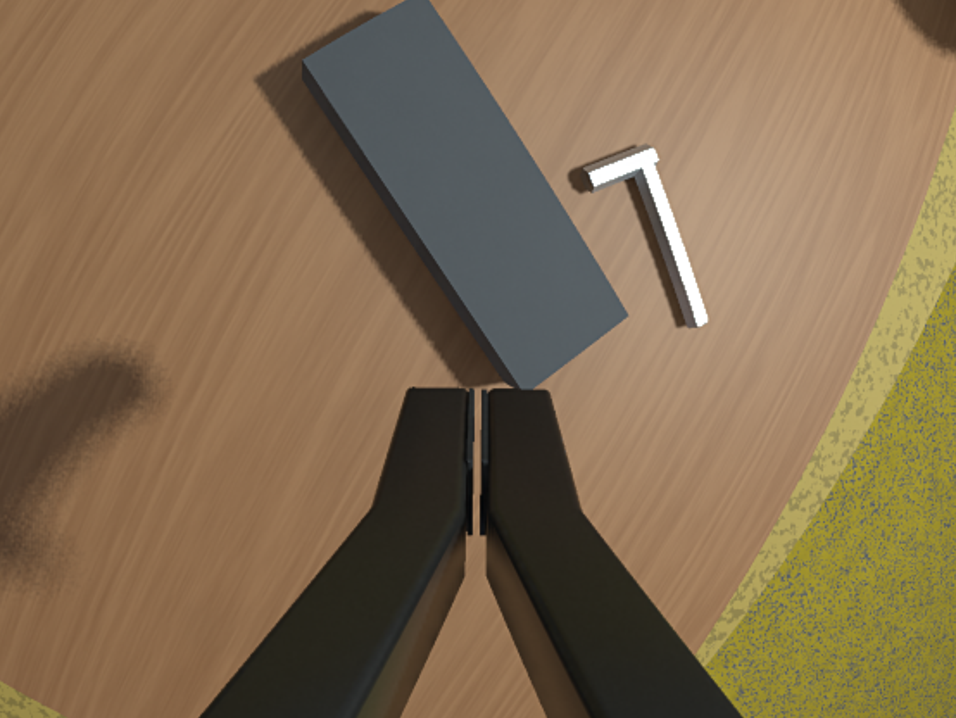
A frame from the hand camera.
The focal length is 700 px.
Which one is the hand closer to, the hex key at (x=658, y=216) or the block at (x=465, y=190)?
The block.
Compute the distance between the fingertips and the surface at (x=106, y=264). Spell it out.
Fourteen centimetres.
